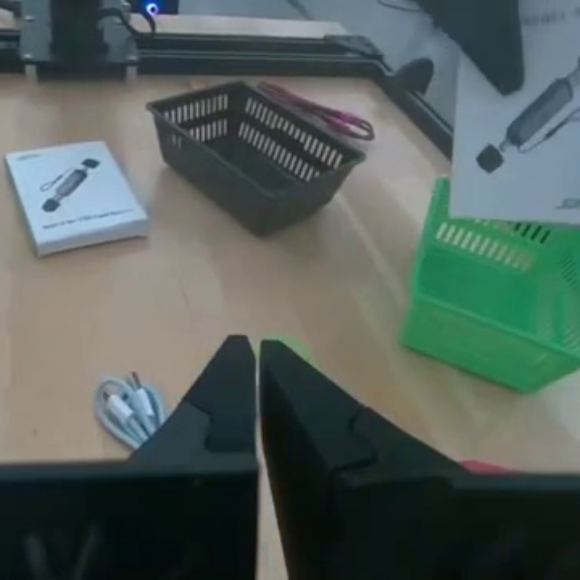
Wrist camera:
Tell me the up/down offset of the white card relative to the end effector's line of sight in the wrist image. Up 4.8 cm.
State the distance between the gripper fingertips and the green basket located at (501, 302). About 36.8 cm.
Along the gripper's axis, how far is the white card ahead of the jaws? About 19.5 cm.
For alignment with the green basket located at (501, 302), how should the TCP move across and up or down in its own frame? Right 21.4 cm / down 9.7 cm.
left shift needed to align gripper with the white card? No.
